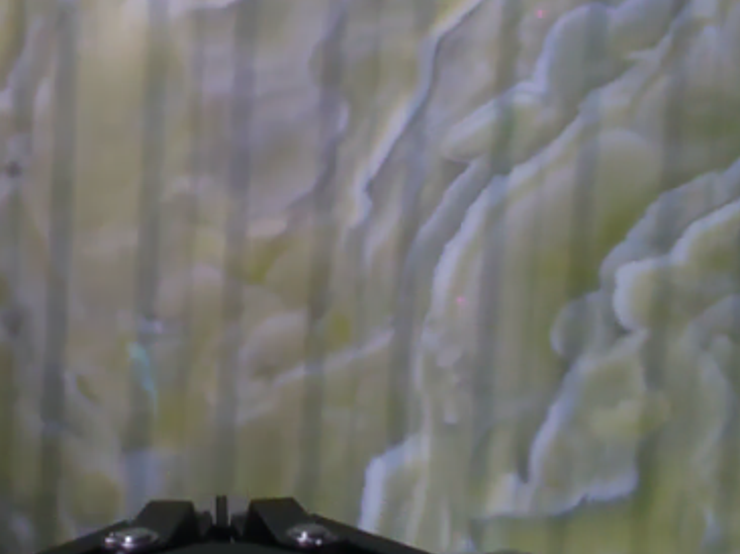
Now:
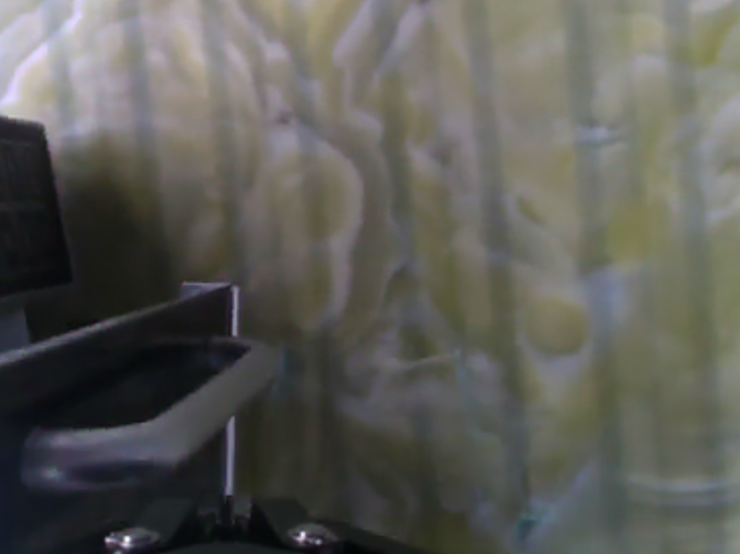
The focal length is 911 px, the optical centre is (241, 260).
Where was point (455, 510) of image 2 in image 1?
out of view
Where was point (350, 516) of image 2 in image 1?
out of view
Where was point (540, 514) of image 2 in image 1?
out of view
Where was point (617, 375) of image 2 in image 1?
hidden
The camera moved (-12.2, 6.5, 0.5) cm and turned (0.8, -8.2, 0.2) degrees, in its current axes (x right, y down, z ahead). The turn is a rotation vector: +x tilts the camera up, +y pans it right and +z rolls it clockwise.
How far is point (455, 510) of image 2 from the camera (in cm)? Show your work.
Match in image 1: out of view, so can't triangulate
Depth by eye ≈ 42.6 cm
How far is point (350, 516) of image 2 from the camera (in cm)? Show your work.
Match in image 1: out of view, so can't triangulate
Depth by eye ≈ 43.0 cm
